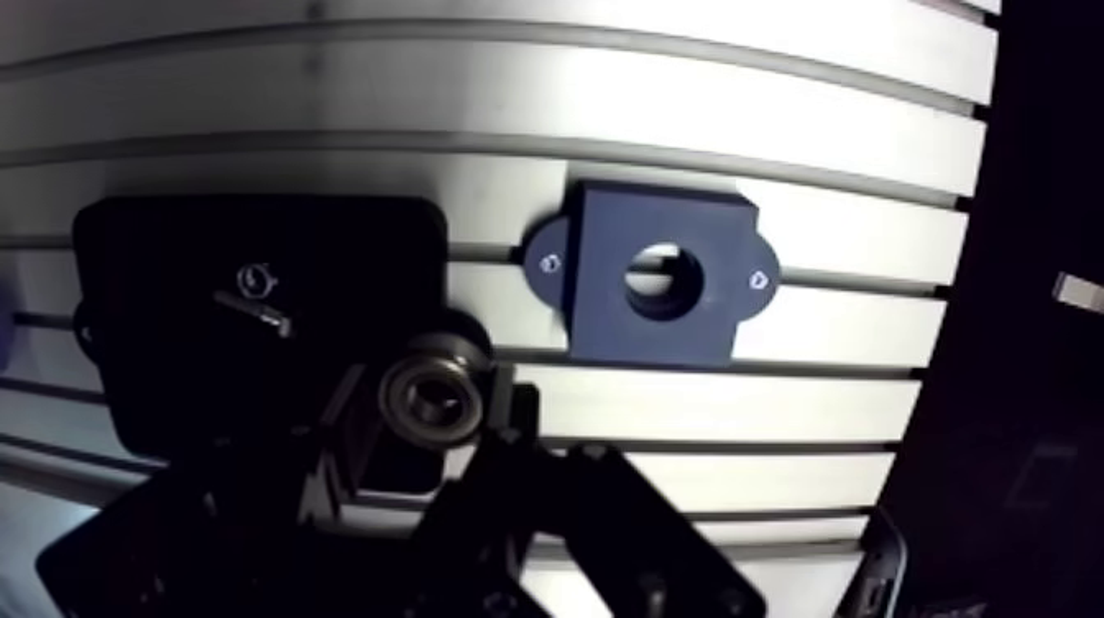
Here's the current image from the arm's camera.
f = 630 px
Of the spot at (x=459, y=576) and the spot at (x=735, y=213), the spot at (x=735, y=213) is lower.
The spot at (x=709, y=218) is 24 mm above the table.
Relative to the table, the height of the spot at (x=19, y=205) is 0 mm.
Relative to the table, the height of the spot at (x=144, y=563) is 204 mm.
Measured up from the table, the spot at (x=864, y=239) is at 0 mm.
